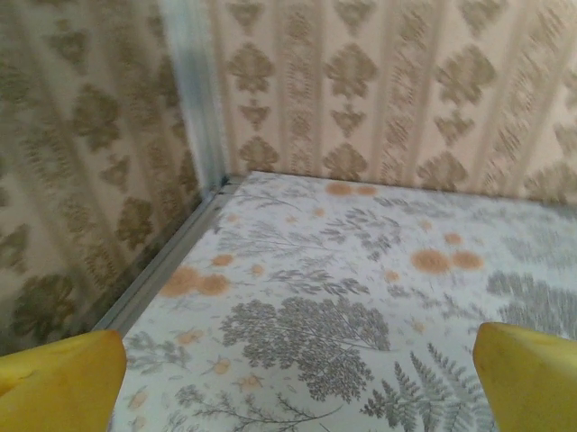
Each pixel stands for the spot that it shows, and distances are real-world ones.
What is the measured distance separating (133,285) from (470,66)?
48.5 cm

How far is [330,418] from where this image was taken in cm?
26.2

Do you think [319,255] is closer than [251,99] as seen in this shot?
Yes

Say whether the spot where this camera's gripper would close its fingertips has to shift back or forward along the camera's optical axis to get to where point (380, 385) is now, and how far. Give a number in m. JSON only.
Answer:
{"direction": "forward", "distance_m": 0.188}

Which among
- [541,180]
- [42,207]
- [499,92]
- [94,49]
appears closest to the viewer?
[42,207]

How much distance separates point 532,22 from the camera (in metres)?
0.38

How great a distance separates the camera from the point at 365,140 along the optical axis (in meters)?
0.51

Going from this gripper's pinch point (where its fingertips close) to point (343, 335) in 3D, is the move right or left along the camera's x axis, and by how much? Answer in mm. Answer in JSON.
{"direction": "right", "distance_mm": 45}

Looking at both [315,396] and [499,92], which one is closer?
[315,396]

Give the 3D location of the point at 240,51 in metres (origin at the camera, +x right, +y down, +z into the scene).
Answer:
(-0.072, -0.232, 0.490)

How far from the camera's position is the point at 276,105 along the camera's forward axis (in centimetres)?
52.1

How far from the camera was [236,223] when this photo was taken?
468mm

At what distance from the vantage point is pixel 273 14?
0.45m

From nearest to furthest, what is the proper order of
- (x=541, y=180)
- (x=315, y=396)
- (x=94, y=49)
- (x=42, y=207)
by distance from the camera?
(x=315, y=396)
(x=42, y=207)
(x=94, y=49)
(x=541, y=180)

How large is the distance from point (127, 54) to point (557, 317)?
526 mm

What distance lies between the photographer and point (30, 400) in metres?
0.06

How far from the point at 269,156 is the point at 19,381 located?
1.712ft

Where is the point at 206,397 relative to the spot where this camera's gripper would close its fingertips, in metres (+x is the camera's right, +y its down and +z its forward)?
(-0.070, 0.111, 0.186)

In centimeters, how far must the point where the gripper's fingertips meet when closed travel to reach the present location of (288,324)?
25.0

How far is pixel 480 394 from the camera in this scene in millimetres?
273

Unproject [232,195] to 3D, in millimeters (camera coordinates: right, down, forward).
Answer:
(-91, -32, 539)

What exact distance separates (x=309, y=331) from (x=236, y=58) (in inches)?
15.18

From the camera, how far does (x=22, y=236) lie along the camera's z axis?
307 millimetres

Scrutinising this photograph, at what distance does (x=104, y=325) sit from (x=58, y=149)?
0.19 m

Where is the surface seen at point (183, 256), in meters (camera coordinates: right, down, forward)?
(-0.135, 0.049, 0.438)

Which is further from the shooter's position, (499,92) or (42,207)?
(499,92)

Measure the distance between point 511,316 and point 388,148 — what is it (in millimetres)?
273
